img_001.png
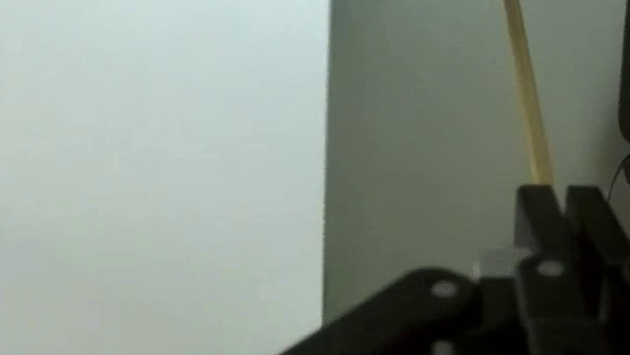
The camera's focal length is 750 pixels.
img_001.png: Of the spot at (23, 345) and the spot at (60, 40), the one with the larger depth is the spot at (23, 345).
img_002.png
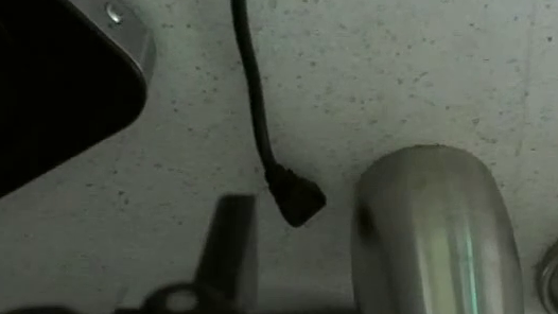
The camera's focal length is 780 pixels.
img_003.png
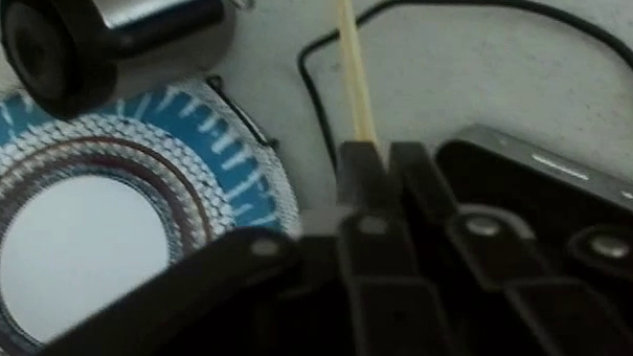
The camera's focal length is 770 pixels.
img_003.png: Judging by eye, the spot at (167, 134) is 0.75 m from the camera.
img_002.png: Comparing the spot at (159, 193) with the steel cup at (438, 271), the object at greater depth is the spot at (159, 193).
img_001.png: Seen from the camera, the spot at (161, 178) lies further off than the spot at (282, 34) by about 0.04 m.
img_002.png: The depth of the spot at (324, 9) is 0.35 m.
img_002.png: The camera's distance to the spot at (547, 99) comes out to 0.38 m.
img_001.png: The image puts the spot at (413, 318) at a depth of 0.11 m.
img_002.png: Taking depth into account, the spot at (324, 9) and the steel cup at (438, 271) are 0.13 m apart.
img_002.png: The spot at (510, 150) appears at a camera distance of 0.41 m.
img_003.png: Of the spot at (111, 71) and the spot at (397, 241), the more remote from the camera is the spot at (111, 71).
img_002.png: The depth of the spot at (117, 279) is 0.49 m.
